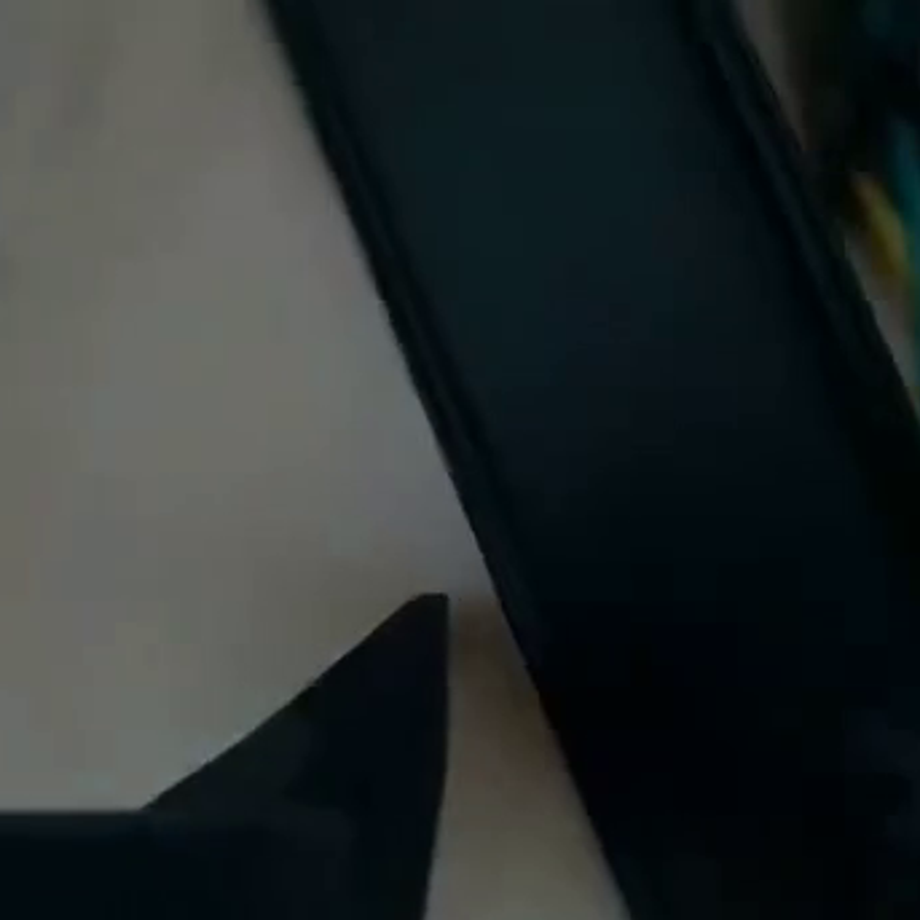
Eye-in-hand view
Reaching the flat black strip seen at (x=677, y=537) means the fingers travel 1.2 cm to the right, 1.7 cm up and 0.9 cm back.
